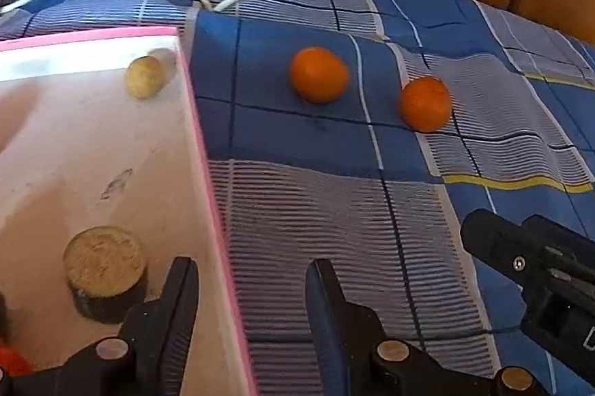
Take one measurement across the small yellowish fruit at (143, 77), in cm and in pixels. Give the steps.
Physical size ≈ 2.7 cm
Edges: (129, 92), (160, 61)
Size in pixels = sqrt((160 - 129)^2 + (92 - 61)^2) = 44 px
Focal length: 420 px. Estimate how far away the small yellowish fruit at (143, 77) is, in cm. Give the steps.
Depth = focal length * physical size / size in pixels = 420 * 2.7 / 44 = 25.8 cm
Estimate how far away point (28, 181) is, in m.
0.208
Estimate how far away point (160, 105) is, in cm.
25.9
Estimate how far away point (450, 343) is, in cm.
17.5
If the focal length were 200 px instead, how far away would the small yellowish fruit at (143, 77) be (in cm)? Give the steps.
Depth = focal length * physical size / size in pixels = 200 * 2.7 / 44 = 12.3 cm
